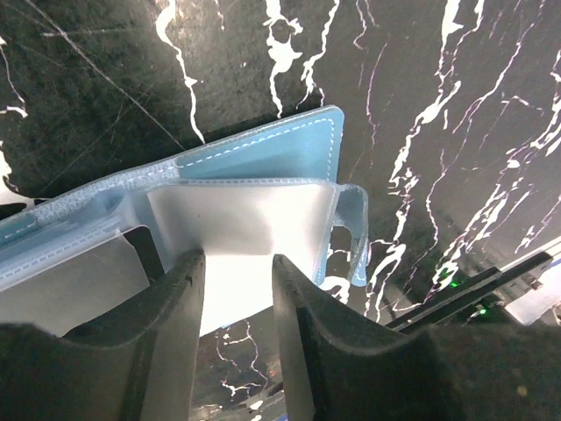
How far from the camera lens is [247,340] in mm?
217

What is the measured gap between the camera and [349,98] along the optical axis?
136 millimetres

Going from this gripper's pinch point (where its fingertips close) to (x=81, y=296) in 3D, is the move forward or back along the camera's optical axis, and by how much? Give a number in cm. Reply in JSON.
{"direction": "back", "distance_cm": 2.5}

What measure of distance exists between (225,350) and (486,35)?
0.627 feet

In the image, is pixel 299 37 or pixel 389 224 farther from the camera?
pixel 389 224

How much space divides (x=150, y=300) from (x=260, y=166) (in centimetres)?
6.1

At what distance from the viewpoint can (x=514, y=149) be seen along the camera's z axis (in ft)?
0.734

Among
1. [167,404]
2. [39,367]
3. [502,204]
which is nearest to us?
[39,367]

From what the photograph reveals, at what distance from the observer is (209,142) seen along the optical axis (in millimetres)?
118

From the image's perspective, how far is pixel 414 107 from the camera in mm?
157

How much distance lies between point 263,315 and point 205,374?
54 millimetres

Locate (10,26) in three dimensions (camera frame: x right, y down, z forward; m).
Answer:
(-0.057, -0.039, 0.074)

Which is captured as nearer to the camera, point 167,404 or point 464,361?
point 464,361

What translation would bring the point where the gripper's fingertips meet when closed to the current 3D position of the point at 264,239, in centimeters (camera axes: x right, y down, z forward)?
(1.1, -0.8, 0.4)

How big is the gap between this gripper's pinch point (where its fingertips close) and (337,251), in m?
0.069

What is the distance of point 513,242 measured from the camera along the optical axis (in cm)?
33.0

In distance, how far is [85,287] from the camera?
122 millimetres

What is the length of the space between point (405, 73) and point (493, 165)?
11.2cm

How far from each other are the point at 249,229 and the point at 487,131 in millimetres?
133

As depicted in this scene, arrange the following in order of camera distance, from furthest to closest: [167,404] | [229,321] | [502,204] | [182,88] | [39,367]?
[502,204]
[229,321]
[182,88]
[167,404]
[39,367]

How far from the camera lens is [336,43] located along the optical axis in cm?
11.9

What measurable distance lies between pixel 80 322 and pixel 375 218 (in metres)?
0.143

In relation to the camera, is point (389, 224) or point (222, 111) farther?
point (389, 224)

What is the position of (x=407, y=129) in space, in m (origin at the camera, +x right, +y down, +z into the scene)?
(0.052, -0.034, 0.164)

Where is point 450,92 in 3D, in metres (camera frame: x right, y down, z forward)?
(0.069, -0.048, 0.163)

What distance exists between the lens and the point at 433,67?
14.8 cm

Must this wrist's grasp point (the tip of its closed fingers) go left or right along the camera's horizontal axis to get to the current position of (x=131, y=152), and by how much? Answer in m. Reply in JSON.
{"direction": "left", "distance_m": 0.025}
